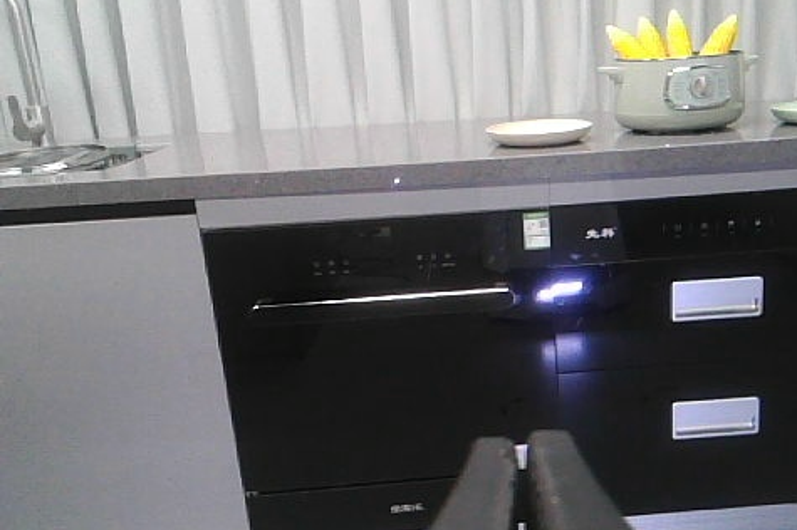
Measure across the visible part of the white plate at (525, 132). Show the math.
Actual size ≈ 17.7 cm
Edges: (487, 132), (586, 132)
Size in pixels = 586 - 487 = 99 px
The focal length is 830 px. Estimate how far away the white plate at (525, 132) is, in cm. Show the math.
Distance = focal length · actual size / size in pixels = 830 · 17.7 / 99 = 148.4 cm
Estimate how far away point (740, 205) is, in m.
1.43
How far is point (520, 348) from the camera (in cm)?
148.2
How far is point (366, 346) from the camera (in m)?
1.46
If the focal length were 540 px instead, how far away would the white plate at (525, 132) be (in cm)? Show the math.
Distance = focal length · actual size / size in pixels = 540 · 17.7 / 99 = 96.5 cm
